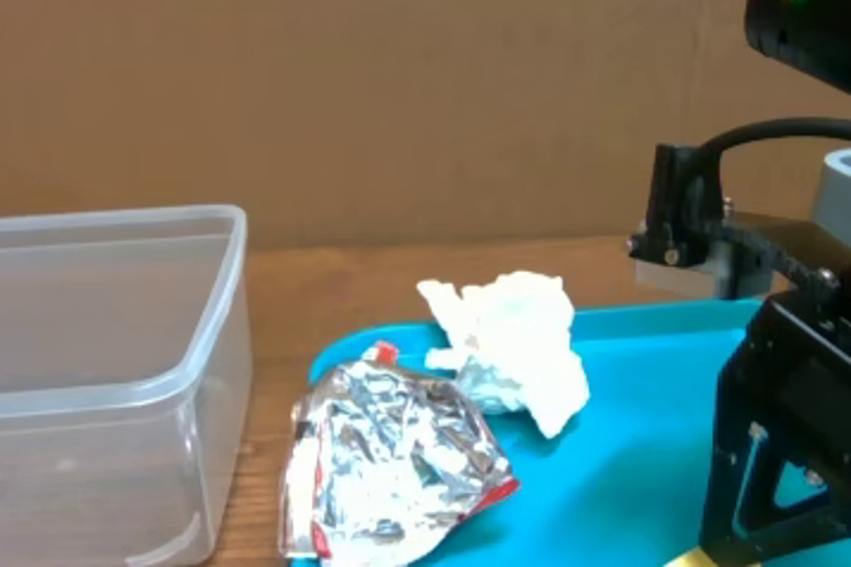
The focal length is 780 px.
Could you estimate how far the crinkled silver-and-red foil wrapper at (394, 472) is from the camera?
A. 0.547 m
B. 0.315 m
B
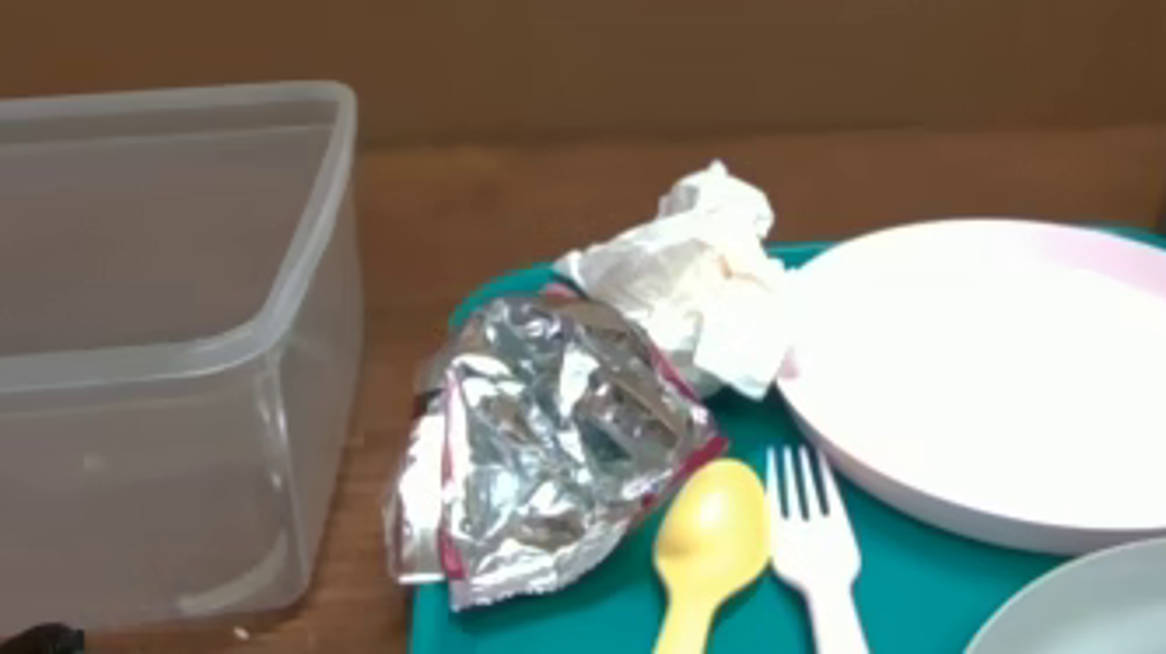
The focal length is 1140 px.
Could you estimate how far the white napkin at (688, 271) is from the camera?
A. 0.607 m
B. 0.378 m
B
